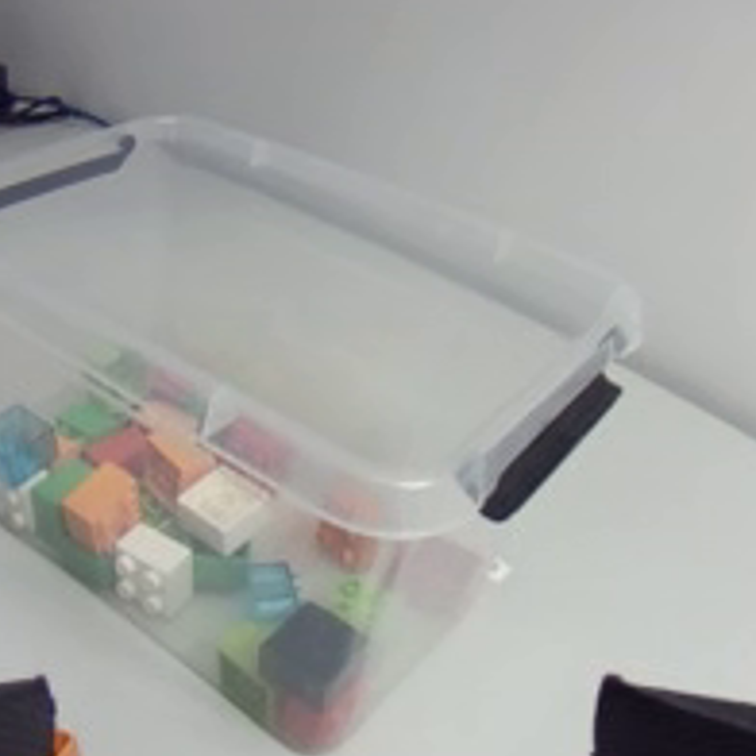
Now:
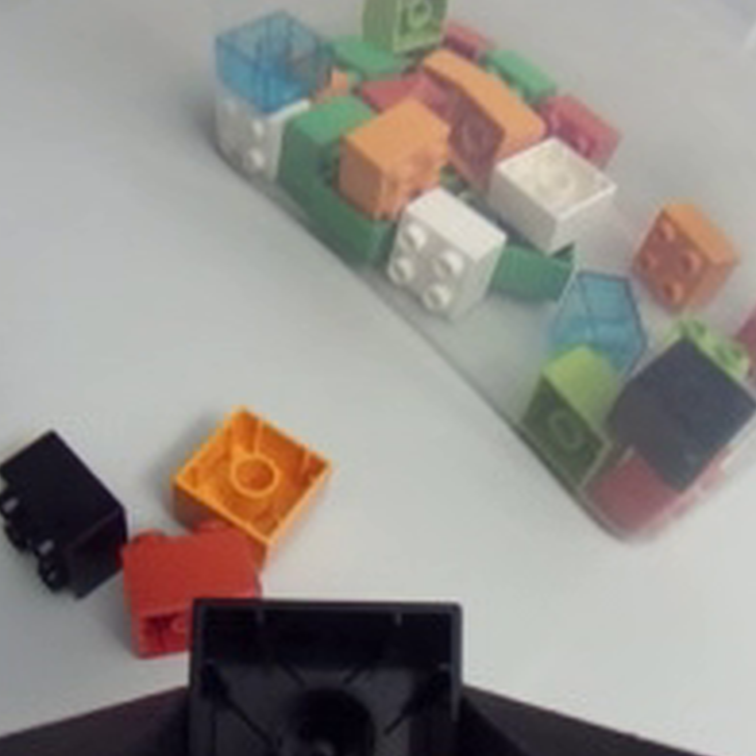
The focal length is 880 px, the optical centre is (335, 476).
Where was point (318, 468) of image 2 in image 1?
[64, 744]
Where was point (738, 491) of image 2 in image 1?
[413, 700]
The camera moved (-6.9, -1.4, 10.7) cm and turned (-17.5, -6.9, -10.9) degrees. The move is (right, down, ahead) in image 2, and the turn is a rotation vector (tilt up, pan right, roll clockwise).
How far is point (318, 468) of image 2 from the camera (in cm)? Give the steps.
Match in image 1: (64, 744)
Lens distortion: too large to triangulate
Depth by eye ≈ 24.2 cm
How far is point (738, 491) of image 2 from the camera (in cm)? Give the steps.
Match in image 1: (413, 700)
Lens distortion: too large to triangulate
Depth by eye ≈ 28.8 cm
